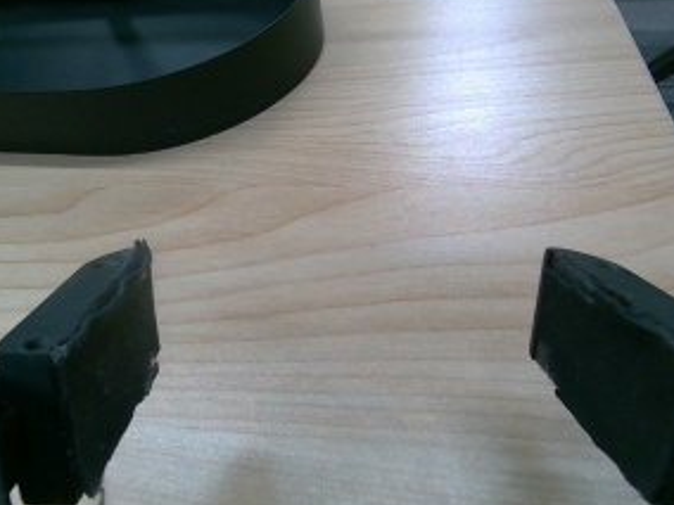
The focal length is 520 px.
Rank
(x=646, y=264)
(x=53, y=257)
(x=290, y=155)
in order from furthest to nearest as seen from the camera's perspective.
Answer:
(x=290, y=155) > (x=53, y=257) > (x=646, y=264)

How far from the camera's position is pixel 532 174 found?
6.79 inches

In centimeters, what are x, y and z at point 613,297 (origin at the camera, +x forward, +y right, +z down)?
(7.9, 4.1, 0.7)

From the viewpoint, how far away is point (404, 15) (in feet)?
0.823

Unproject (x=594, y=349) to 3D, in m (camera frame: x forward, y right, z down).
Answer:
(0.081, 0.039, 0.015)

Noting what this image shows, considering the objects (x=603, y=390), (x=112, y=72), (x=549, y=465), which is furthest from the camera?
(x=112, y=72)

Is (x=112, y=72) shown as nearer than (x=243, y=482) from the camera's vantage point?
No

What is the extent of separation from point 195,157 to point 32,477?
0.146 metres

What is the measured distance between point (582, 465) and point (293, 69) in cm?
17.2

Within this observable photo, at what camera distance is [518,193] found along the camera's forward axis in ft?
0.549

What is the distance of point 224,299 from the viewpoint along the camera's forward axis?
150 mm

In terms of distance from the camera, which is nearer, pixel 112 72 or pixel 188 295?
pixel 188 295

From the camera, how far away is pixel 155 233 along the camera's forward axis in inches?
6.72

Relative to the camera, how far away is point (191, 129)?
0.197 meters

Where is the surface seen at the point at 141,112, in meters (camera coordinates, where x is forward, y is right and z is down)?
(0.188, -0.073, -0.053)

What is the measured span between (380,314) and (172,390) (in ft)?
0.194

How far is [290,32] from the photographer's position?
20.4 centimetres

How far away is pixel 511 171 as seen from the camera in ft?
0.571

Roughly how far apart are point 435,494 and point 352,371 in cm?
3.4

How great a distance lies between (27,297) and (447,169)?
0.143 meters

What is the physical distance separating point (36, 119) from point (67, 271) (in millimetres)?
71

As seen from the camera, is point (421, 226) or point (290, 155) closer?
point (421, 226)

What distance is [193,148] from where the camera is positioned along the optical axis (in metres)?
0.199
